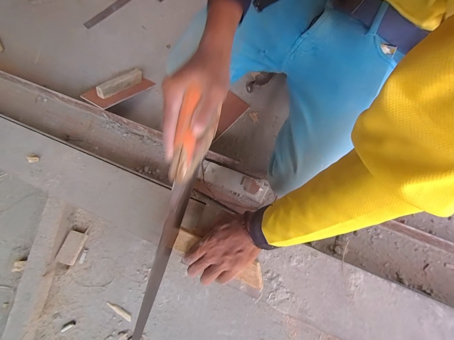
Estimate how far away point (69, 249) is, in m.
0.556
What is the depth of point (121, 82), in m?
0.632
